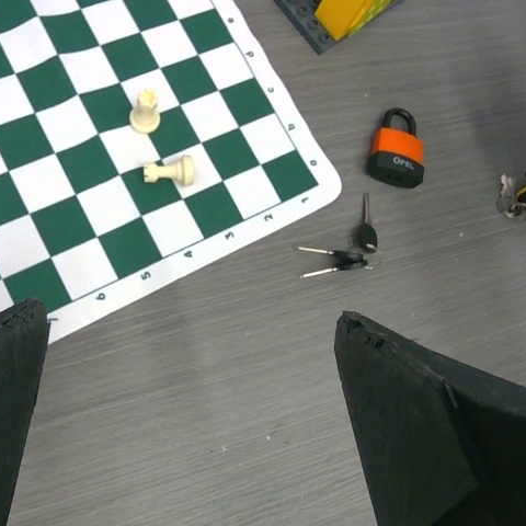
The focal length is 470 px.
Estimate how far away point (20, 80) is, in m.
0.372
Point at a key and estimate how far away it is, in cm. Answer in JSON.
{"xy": [366, 236], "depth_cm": 39.3}
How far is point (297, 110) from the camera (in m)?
0.416
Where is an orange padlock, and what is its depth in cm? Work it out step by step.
Position in the image: (396, 159)
Edge pixels: (374, 141), (423, 153)
Size in the image = sqrt((423 - 374)**2 + (153 - 141)**2) = 50 px
Actual size ~ 4.4 cm
Distance from the camera = focal length * actual size / size in the image = 470 * 4.4 / 50 = 41.4 cm
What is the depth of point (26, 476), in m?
0.317
